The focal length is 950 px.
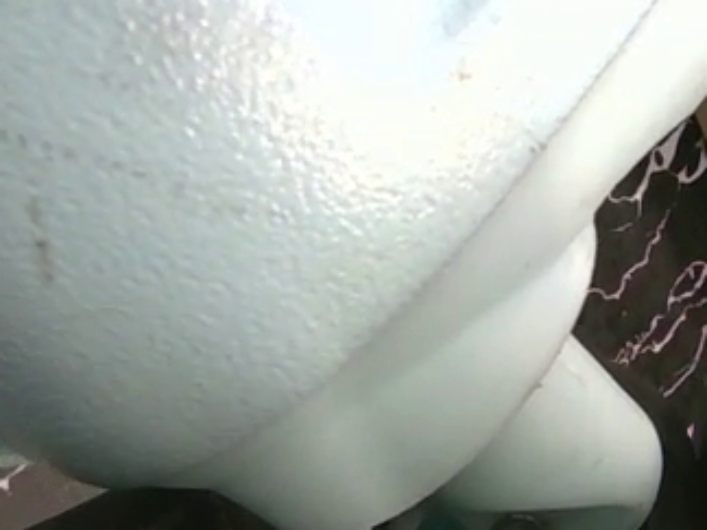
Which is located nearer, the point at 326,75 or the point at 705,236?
the point at 326,75

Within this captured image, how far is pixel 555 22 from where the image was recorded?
0.250 feet

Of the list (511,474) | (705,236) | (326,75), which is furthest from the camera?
(705,236)

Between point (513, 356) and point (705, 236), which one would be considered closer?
point (513, 356)

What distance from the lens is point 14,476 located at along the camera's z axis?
300mm

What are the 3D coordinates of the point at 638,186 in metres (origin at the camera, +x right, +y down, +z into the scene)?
(0.117, -0.033, 0.378)

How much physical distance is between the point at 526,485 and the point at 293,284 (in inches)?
1.85

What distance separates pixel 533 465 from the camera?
10.8 centimetres

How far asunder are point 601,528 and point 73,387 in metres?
0.064

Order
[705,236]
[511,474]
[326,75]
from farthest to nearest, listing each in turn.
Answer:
[705,236], [511,474], [326,75]

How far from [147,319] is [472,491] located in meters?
0.048

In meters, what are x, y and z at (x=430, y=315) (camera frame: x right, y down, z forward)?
(0.007, 0.004, 0.085)

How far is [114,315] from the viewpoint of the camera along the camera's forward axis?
0.254 ft

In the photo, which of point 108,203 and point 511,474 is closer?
point 108,203

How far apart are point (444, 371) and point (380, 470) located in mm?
11

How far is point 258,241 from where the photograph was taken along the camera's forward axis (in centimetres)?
7.5

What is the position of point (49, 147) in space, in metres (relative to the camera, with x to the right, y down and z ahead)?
(-0.021, -0.008, 0.072)

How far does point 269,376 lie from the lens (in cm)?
7.9

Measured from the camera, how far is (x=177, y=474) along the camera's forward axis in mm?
86

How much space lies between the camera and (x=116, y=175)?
73 mm

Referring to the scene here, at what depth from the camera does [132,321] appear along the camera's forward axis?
0.077 meters
